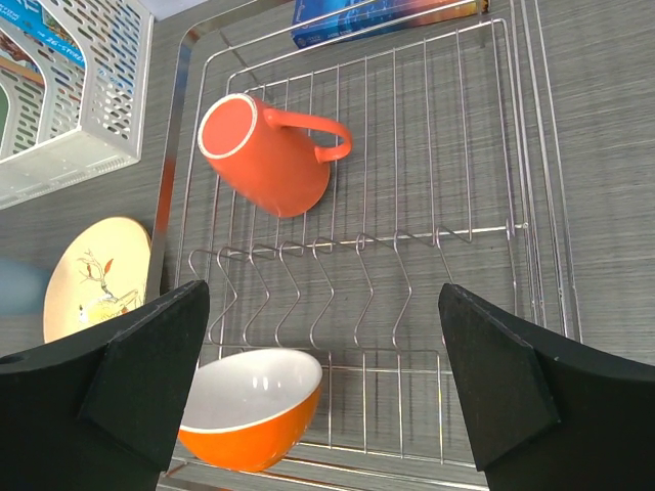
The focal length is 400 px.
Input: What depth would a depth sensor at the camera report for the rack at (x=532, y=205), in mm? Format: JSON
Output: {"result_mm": 323}
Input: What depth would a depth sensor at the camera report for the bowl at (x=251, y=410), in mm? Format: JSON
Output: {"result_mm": 307}
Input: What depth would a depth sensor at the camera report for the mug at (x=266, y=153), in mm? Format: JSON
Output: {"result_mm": 308}
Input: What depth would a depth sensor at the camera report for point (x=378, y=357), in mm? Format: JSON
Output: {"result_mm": 347}
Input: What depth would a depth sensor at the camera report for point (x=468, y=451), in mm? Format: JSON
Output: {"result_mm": 301}
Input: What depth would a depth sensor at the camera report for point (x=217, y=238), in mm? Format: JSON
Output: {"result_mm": 455}
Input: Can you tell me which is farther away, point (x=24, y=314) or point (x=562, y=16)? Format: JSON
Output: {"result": "point (x=24, y=314)"}
